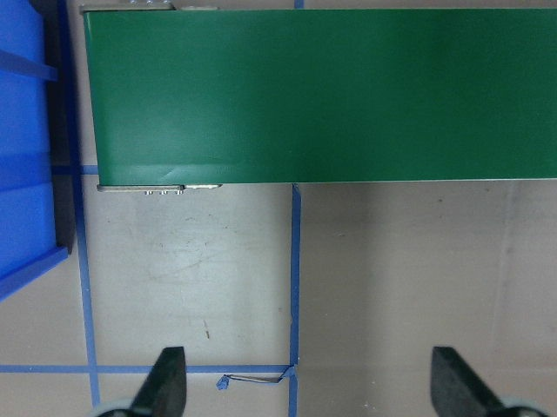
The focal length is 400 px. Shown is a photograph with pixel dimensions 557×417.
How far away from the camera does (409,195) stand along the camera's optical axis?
44.8 cm

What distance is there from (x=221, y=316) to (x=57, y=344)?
0.648 feet

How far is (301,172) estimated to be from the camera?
370 millimetres

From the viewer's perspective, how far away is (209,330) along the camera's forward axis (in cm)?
47.5

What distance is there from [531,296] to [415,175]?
0.241 meters

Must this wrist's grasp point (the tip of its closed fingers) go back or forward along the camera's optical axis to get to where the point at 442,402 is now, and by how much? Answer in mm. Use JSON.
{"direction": "back", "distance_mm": 25}

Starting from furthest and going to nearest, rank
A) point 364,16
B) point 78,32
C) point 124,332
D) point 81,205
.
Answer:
point 124,332 > point 81,205 > point 78,32 > point 364,16

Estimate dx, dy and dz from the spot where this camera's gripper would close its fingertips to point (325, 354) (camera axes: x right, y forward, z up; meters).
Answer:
(0.041, 0.323, -0.115)

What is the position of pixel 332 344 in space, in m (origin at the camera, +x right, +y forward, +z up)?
(0.062, 0.481, -0.160)

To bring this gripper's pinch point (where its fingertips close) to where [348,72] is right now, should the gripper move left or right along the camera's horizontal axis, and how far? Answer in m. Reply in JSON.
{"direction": "right", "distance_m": 0.047}

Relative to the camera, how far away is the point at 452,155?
0.370 meters

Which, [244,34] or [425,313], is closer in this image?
[244,34]

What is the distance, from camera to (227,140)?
0.366m

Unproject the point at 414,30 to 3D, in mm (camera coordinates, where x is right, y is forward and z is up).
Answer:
(117, 351, 157)

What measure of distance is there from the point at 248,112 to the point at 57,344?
358 millimetres

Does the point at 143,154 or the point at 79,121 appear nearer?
the point at 143,154

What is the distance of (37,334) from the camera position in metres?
0.472

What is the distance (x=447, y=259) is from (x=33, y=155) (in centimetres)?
45.3

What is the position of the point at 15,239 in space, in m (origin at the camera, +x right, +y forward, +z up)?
(-0.243, 0.369, -0.027)

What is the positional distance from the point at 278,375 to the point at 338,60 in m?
0.361

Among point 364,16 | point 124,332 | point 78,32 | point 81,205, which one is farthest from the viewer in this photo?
point 124,332

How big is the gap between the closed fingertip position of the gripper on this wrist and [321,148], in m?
0.238

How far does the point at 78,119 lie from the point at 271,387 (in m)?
0.377

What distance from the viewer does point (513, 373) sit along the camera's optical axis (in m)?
0.494

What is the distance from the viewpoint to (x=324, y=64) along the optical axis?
35.5cm

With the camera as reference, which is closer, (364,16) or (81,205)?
(364,16)

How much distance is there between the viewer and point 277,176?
370 mm
